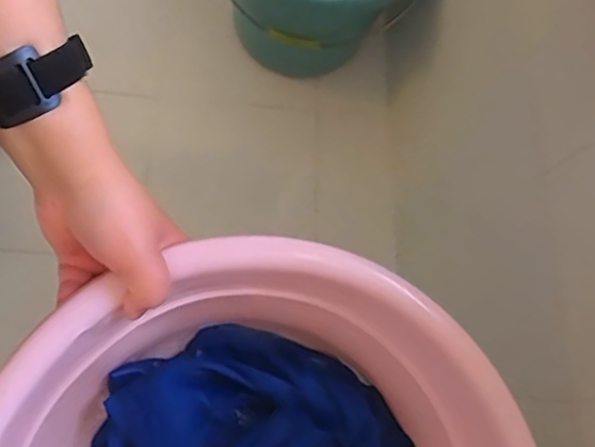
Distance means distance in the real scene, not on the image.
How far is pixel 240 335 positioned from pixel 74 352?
134 mm

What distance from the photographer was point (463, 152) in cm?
103.4

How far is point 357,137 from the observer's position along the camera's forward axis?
1190 millimetres

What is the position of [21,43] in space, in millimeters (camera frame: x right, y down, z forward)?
(-138, -90, 291)

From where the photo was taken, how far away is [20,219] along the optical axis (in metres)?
0.997

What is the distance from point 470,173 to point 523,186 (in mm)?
95

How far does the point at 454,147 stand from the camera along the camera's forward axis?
3.435 feet

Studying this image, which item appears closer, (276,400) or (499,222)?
(276,400)

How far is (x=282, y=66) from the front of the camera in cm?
118.7

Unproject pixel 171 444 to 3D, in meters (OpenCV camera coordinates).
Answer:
(-0.085, 0.144, 0.432)

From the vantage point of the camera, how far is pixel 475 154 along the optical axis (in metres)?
1.018

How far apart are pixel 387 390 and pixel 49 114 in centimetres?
30.5

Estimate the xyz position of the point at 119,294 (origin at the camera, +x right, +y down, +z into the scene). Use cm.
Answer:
(-10.1, 3.9, 35.2)

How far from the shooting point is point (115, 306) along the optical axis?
13.94 inches

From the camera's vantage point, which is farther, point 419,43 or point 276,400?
point 419,43

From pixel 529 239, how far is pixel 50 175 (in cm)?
82.7

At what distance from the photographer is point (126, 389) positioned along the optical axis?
42.7 centimetres

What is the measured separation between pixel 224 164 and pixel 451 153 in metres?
0.554

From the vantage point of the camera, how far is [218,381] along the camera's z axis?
44.3 cm

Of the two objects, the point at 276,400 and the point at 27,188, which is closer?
the point at 276,400

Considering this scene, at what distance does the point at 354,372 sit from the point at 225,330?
0.323 feet
